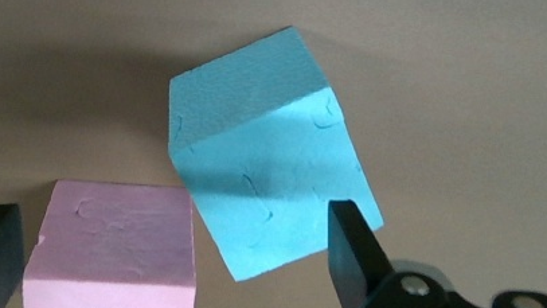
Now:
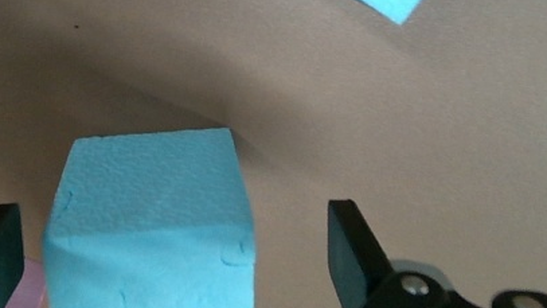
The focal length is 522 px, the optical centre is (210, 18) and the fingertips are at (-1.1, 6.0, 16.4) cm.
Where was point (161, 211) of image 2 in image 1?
[255, 105]
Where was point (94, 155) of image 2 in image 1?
[189, 85]
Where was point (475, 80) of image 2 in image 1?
out of view
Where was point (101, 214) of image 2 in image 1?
[208, 123]
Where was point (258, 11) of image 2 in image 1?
out of view
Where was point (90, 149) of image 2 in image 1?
[185, 82]
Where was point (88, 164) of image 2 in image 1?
[186, 93]
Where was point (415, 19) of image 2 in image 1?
out of view
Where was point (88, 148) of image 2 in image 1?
[182, 82]
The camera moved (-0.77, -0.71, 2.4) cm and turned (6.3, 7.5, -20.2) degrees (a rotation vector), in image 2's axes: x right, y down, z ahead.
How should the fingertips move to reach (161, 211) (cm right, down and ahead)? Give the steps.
Same point in image 1: (255, 105)
Lens distortion: small
Without the rotation = (255, 105) rotated by (-6.3, -7.5, 20.2) degrees = (144, 163)
Parallax in y = 163 - 211 = -48 px
Pixels from centre = 163 - 18 = 145 px
Depth = (focal length × move down - pixels from centre × move ahead) / parallax = (522 × (-0.71) - 145 × 2.4) / (-48) = (-370.62 - 348) / (-48) = -718.62 / (-48) = 15.0 cm
Right of the camera = (x - centre x) × depth / focal length = (161 - 210) × 15.0 / 522 = -1.4 cm
Down from the camera = (y - centre y) × depth / focal length = (211 - 18) × 15.0 / 522 = 5.5 cm
Offset = (right, down, depth) - fingertips = (-1.4, 5.5, 15.0) - (-1.1, 6.0, 16.4) = (-0.3, -0.5, -1.4) cm
If I closed now, would that point be between the fingertips? yes
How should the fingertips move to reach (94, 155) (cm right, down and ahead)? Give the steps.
Same point in image 1: (189, 85)
Lens distortion: small
Without the rotation = (189, 85) rotated by (-6.3, -7.5, 20.2) degrees = (87, 121)
Parallax in y = 121 - 155 = -34 px
Pixels from centre = 121 - 18 = 103 px
Depth = (focal length × move down - pixels from centre × move ahead) / parallax = (522 × (-0.71) - 103 × 2.4) / (-34) = (-370.62 - 247.2) / (-34) = -617.82 / (-34) = 18.2 cm
Right of the camera = (x - centre x) × depth / focal length = (94 - 210) × 18.2 / 522 = -4.0 cm
Down from the camera = (y - centre y) × depth / focal length = (155 - 18) × 18.2 / 522 = 4.8 cm
Offset = (right, down, depth) - fingertips = (-4.0, 4.8, 18.2) - (-1.1, 6.0, 16.4) = (-2.9, -1.2, 1.8) cm
If I closed now, would that point be between the fingertips? no
